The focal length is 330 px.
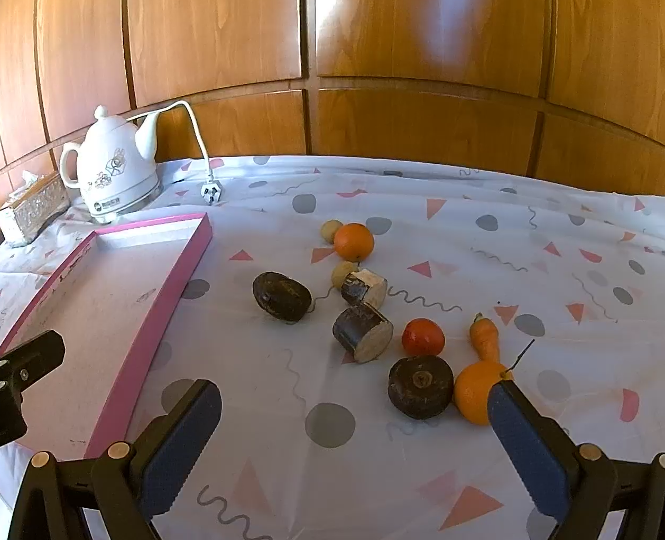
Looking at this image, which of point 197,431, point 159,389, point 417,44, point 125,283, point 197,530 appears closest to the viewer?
point 197,431

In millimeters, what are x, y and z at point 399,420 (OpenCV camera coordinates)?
(40, 92, 181)

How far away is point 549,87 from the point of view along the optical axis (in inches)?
14.97

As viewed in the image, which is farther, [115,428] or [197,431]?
[115,428]

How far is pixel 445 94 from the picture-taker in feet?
1.435

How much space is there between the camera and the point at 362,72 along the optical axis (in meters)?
0.442

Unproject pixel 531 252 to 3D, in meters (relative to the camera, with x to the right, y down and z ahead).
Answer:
(0.233, -0.023, 0.331)

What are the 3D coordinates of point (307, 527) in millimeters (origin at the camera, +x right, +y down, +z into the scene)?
(-15, 130, 127)

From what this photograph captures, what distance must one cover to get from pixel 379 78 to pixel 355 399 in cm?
46.6

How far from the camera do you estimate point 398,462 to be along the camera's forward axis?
0.514 ft

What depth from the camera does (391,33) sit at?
39.4 cm

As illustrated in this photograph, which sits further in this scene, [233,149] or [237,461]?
[233,149]

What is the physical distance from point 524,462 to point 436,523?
94 millimetres

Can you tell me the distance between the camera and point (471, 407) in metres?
0.164

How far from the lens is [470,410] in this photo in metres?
0.165

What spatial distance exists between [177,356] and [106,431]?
0.088 metres

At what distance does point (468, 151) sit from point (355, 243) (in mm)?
317

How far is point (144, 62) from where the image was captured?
0.464 meters

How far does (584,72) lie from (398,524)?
63.7 cm

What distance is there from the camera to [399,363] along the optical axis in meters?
0.197

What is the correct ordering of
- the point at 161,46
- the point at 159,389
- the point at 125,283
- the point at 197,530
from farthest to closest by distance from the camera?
1. the point at 161,46
2. the point at 125,283
3. the point at 159,389
4. the point at 197,530

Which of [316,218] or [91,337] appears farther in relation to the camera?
[316,218]

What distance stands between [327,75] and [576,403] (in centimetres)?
53.1
